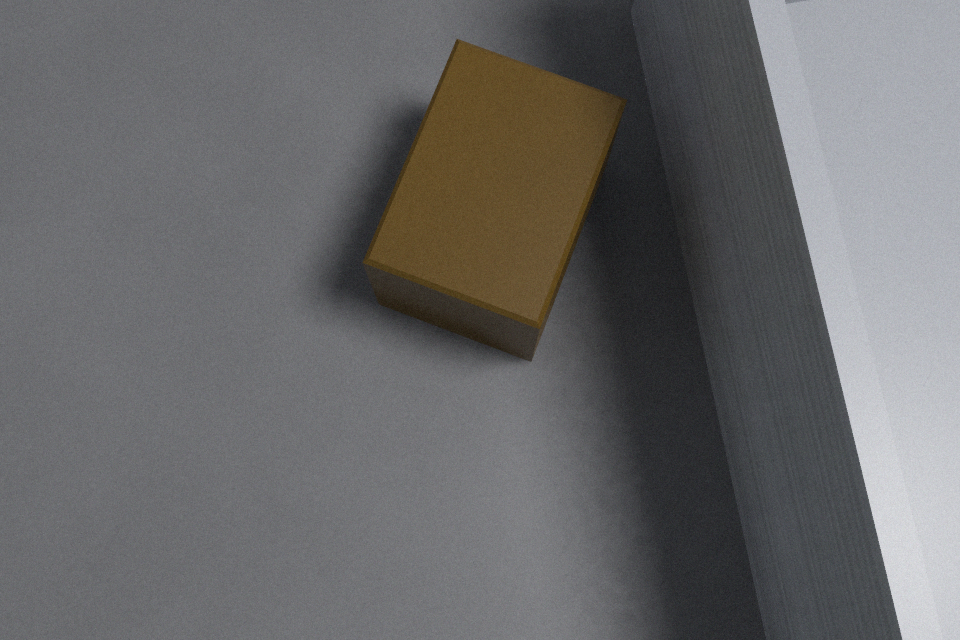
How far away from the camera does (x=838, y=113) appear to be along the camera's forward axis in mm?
237

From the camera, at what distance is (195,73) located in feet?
0.793

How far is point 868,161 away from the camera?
234 mm

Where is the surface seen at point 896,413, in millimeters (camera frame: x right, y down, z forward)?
(82, 18, 223)

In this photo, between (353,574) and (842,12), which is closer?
(353,574)

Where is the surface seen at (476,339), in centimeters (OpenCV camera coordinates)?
(-0.1, 0.4, 22.7)

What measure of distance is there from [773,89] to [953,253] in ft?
0.297

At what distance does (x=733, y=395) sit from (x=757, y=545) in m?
0.029

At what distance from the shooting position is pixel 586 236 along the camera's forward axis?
23.4 cm

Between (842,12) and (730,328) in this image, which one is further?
(842,12)

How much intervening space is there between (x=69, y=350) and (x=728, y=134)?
13.6cm

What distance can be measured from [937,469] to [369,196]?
126 millimetres

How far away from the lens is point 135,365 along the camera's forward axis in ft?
0.749

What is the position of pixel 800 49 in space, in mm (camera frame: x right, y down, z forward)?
(68, -57, 240)

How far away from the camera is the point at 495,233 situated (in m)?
0.198

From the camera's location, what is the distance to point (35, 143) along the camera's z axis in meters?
0.238

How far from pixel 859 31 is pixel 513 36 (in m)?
0.073

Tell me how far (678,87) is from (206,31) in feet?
0.337

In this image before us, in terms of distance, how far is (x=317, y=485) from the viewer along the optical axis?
22.3 centimetres

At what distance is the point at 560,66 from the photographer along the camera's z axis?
242 mm
